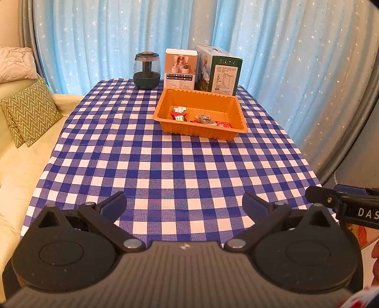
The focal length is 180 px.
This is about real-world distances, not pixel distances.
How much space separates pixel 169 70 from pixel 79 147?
46.9 centimetres

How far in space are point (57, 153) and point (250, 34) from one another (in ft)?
3.254

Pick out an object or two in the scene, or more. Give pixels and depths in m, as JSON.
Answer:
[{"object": "orange tray", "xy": [165, 125], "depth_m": 0.510}, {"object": "snacks", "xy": [200, 118], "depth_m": 0.571}, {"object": "jar", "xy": [146, 71], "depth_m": 0.719}]

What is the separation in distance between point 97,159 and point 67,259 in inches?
17.01

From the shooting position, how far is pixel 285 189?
408 millimetres

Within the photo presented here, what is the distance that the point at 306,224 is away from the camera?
6.2 centimetres

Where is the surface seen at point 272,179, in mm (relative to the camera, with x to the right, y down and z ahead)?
(242, 81, 436)

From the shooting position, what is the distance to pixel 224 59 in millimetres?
591

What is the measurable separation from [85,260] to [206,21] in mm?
946

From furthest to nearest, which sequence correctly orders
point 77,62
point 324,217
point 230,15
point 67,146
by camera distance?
point 77,62
point 230,15
point 67,146
point 324,217

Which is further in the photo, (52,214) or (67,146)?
(67,146)

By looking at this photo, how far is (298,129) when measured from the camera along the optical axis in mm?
1087

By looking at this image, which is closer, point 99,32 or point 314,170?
point 99,32

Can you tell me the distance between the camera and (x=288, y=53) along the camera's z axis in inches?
30.35

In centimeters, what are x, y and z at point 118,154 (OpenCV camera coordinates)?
(-17.7, 1.2, 45.4)

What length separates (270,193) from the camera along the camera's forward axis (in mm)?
399

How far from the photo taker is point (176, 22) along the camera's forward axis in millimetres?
830

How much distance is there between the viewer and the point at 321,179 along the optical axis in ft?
3.789
